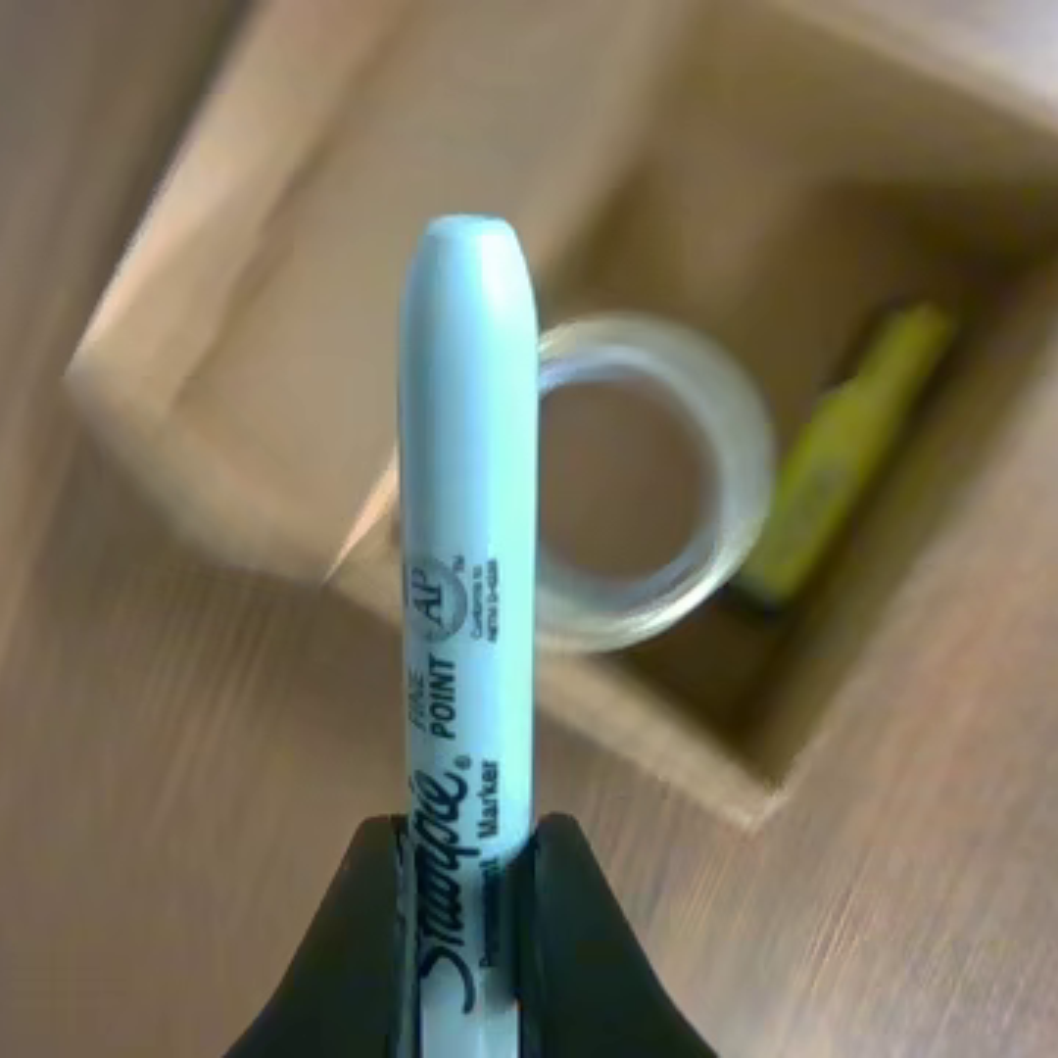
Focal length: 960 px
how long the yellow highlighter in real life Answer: Estimated 11.8 centimetres.
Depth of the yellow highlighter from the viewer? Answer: 32.2 centimetres or so.
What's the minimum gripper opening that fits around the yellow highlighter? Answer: Something like 2.9 centimetres.
